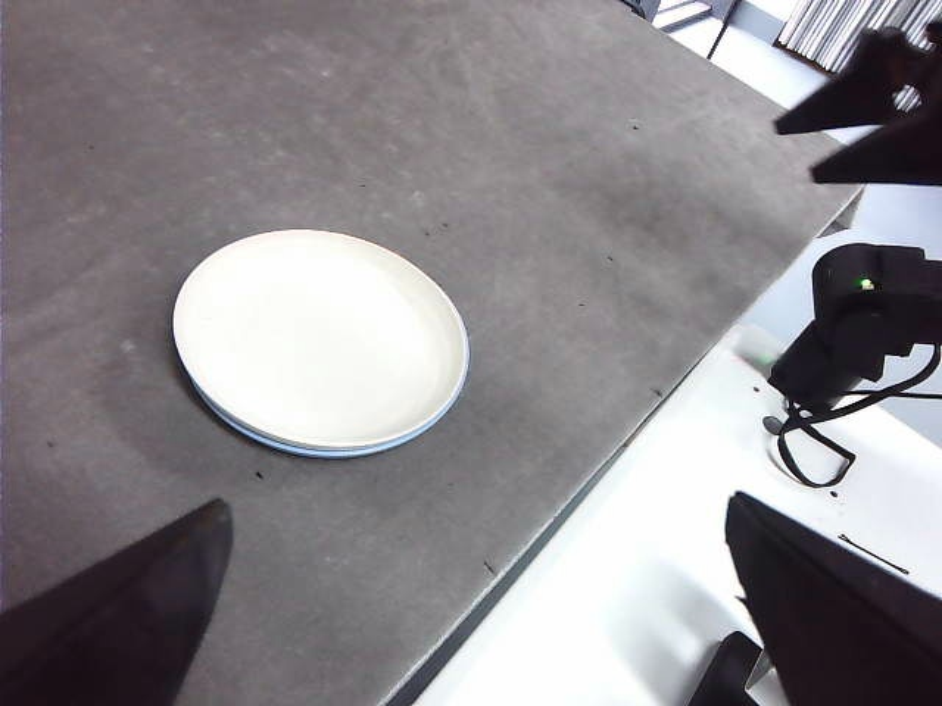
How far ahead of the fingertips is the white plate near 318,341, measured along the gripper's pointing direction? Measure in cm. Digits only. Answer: 36.7
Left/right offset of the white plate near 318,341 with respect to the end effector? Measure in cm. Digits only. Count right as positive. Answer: -12.3
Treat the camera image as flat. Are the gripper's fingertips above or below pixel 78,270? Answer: below
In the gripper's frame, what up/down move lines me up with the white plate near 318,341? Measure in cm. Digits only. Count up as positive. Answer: -9.6
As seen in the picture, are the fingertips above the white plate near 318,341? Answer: no
